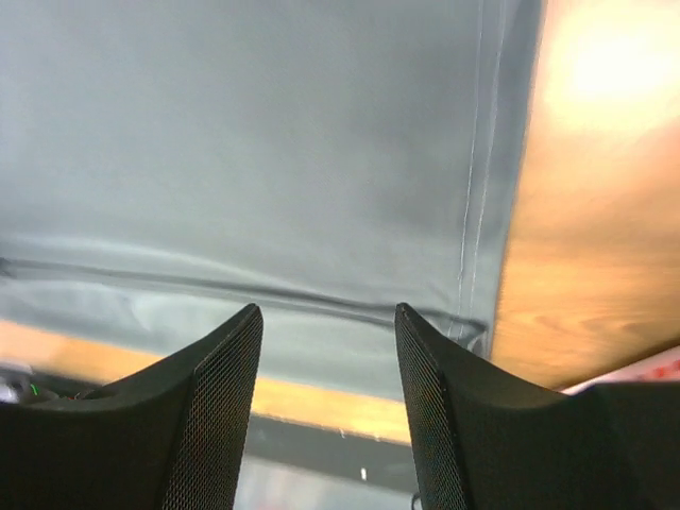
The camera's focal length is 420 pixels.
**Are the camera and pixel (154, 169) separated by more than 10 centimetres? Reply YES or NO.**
YES

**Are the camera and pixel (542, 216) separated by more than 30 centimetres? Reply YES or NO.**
NO

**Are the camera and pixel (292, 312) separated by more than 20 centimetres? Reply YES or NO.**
YES

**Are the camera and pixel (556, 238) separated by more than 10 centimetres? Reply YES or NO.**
YES

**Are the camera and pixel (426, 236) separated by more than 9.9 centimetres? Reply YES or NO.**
YES

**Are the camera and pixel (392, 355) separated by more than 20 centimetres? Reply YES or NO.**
YES

